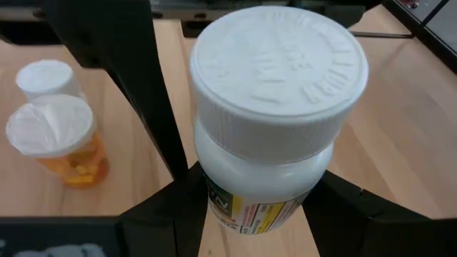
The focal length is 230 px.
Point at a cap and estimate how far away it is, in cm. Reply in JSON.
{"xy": [280, 65], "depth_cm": 5.3}
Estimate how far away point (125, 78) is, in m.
0.080
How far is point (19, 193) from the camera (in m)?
0.169
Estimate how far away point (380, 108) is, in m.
0.317
